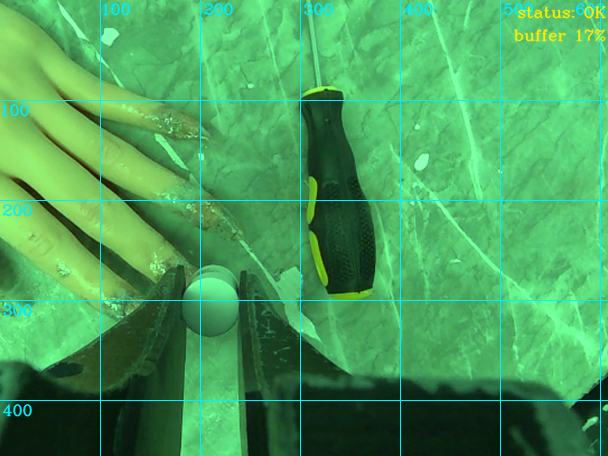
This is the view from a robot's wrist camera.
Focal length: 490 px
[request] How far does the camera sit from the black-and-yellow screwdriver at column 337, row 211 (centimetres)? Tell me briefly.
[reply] Roughly 18.4 centimeters.
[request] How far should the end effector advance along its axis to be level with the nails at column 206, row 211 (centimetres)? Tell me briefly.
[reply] Close to 3.7 centimeters.
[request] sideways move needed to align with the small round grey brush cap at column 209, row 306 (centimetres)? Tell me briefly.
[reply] Maybe 0.1 centimeters left.
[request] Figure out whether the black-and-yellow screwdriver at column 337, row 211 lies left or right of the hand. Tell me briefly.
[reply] Easy: right.
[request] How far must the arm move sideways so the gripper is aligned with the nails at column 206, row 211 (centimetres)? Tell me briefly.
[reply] It comes to 0.6 centimeters left.
